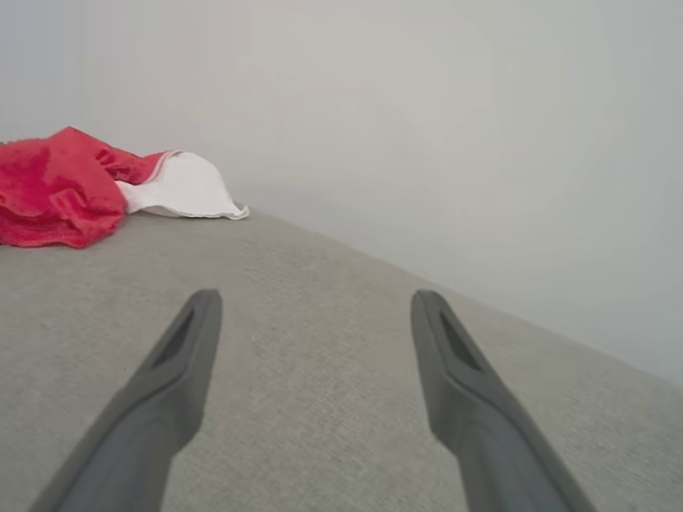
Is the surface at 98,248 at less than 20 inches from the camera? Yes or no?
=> Yes
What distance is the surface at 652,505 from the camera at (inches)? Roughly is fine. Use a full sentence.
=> The camera sees the surface at 652,505 at a depth of 9 inches.
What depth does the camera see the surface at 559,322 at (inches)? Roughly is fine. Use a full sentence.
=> Along the camera's viewing axis, the surface at 559,322 is 23 inches out.
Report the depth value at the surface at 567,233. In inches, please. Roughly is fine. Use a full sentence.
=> From where the picture was taken, the surface at 567,233 is about 21 inches away.
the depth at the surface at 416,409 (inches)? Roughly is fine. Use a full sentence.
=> By my estimate, the surface at 416,409 is 11 inches from the camera.
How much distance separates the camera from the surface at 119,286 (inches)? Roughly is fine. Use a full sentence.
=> Looking through the camera, the surface at 119,286 is about 14 inches away.
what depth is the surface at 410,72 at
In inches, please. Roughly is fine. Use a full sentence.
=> The camera's distance to the surface at 410,72 comes out to 23 inches.
